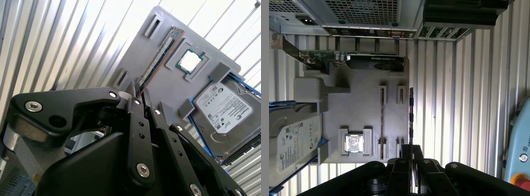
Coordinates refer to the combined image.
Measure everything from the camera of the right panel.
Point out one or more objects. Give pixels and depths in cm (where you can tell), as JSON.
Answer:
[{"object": "upright graphics card", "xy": [373, 61], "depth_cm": 24.6}, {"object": "tray", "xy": [361, 110], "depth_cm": 32.0}, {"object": "ram", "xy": [410, 116]}]

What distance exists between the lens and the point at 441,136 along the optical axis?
340 mm

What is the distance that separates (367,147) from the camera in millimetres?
317

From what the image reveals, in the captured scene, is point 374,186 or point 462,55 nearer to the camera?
point 374,186

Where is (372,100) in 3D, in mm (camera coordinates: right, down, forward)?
(-53, 1, 320)

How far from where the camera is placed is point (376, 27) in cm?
26.5

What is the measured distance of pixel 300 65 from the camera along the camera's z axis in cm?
31.5

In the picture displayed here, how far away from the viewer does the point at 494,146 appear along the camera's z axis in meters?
0.349

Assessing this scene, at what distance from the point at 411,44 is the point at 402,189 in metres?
0.290

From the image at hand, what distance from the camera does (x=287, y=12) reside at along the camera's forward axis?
250 mm

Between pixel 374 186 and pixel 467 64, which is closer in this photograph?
pixel 374 186

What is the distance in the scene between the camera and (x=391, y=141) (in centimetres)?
32.8

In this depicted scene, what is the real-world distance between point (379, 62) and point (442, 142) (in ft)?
0.699

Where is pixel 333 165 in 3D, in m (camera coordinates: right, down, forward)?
(-0.137, 0.135, 0.330)

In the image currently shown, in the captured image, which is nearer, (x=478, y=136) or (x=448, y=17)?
(x=448, y=17)

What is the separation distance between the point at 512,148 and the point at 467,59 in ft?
0.651

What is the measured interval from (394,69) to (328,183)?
230 mm

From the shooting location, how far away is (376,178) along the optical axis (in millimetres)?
101
